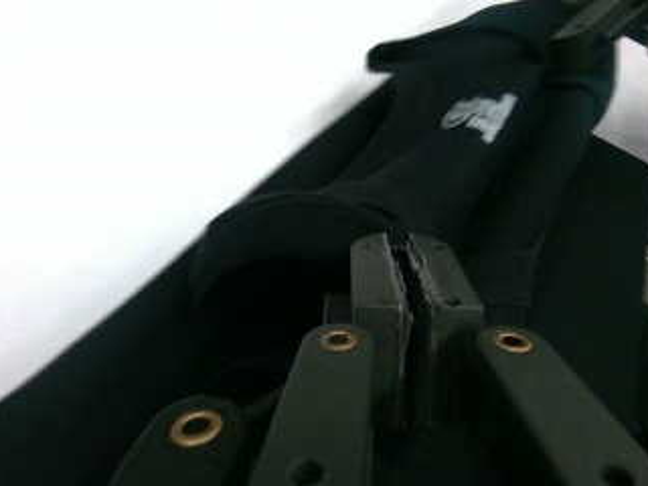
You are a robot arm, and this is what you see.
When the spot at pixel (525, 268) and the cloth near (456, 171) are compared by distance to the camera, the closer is the spot at pixel (525, 268).
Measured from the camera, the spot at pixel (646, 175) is 30 centimetres away.
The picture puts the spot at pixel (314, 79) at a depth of 29 centimetres.
